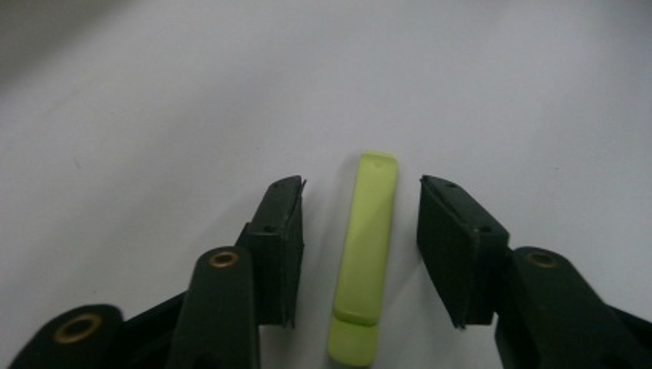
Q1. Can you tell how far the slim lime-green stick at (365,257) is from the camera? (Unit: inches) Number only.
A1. 3.8

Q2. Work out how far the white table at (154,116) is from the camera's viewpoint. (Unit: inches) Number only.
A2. 5.1

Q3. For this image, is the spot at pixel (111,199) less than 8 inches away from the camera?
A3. yes

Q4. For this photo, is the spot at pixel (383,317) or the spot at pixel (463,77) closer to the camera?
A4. spot at pixel (383,317)

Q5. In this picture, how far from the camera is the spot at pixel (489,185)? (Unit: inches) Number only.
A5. 4.7

